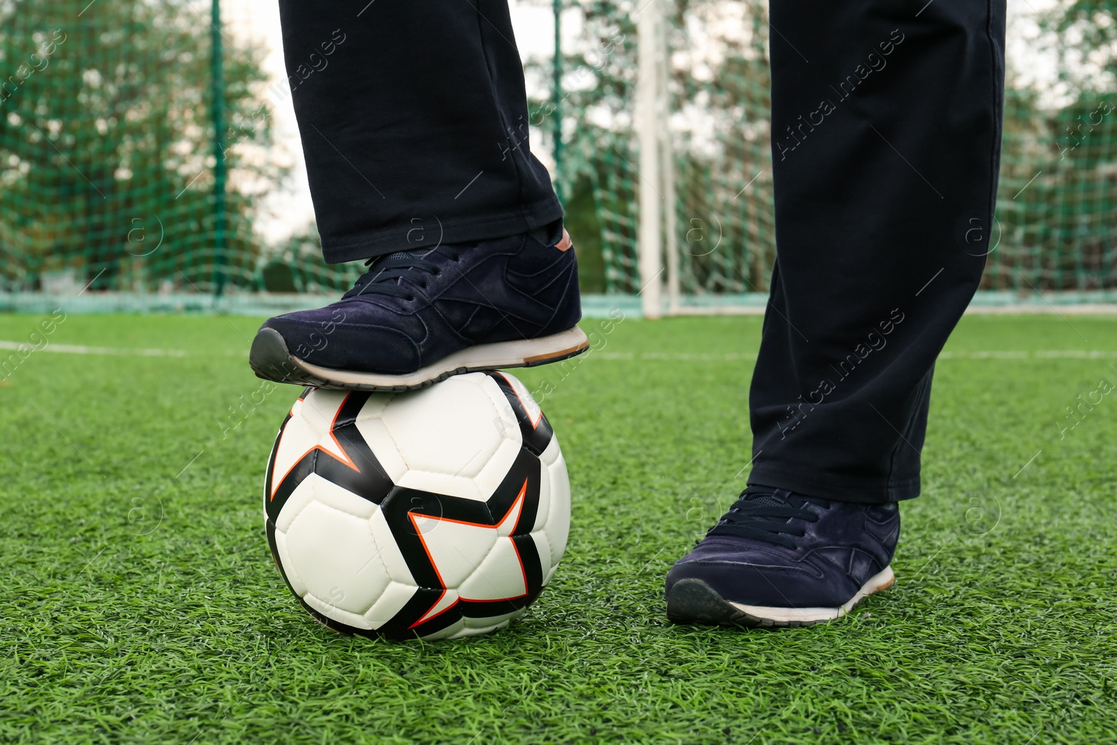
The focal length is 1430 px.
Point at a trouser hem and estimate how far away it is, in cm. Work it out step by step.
Pixel: (445, 232)
Edge pixels: (322, 253), (561, 212)
Size in pixels = sqrt((561 - 322)^2 + (253 - 212)^2) = 242 px
Physical size: about 18.6 cm
Distance from the camera = focal length * physical size / size in pixels = 1430 * 18.6 / 242 = 109.9 cm
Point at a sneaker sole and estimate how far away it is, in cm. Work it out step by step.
Pixel: (446, 366)
Edge pixels: (255, 370), (586, 346)
Size in pixels = sqrt((586 - 255)^2 + (370 - 346)^2) = 332 px
Physical size: about 24.0 cm
Distance from the camera = focal length * physical size / size in pixels = 1430 * 24.0 / 332 = 103.4 cm
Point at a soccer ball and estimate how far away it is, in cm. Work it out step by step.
Pixel: (418, 506)
Edge pixels: (266, 519), (567, 493)
Size in pixels = sqrt((567 - 266)^2 + (519 - 493)^2) = 302 px
Physical size: about 21.6 cm
Distance from the camera = focal length * physical size / size in pixels = 1430 * 21.6 / 302 = 102.3 cm
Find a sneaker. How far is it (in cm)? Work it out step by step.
Pixel: (433, 318)
Edge pixels: (248, 357), (577, 287)
Size in pixels = sqrt((577 - 248)^2 + (357 - 287)^2) = 336 px
Physical size: about 25.1 cm
Distance from the camera = focal length * physical size / size in pixels = 1430 * 25.1 / 336 = 106.8 cm
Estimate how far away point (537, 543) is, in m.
1.042
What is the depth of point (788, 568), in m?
1.055
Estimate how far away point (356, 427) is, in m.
1.026
